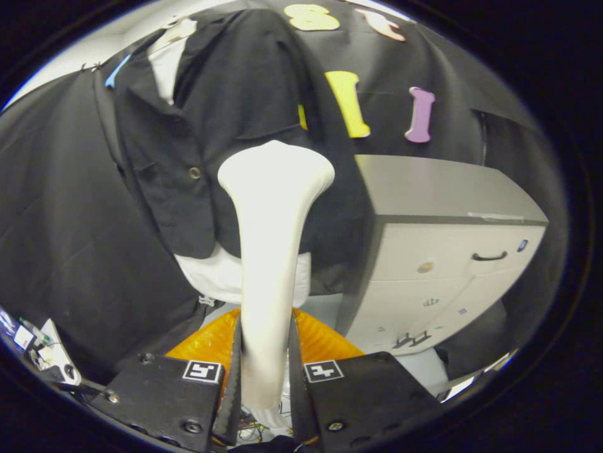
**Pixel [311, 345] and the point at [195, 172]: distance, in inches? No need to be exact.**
11 inches

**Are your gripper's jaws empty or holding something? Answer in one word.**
Holding

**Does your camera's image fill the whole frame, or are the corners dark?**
The corners are dark, because the wide fisheye view is surrounded by a black border.

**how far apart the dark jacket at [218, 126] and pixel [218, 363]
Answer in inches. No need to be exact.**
11 inches

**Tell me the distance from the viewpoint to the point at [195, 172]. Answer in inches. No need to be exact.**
10 inches

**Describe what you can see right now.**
A gripper holds up a white object with a flared top in front of a dark jacket over a white garment, with a grey and white cabinet to the right and colourful letter or number shapes on a black backdrop.

